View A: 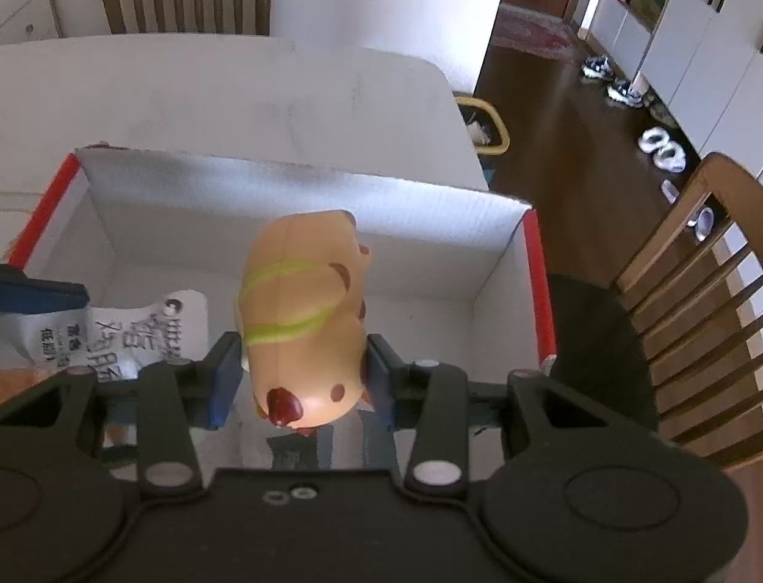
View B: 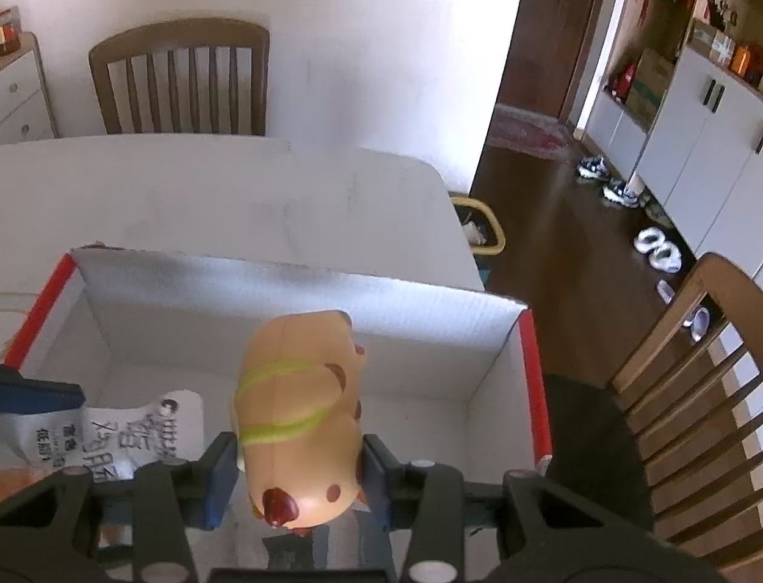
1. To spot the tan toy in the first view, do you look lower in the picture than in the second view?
No
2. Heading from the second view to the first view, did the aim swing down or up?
Down
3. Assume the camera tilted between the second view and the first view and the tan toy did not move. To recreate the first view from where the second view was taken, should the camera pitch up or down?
Down
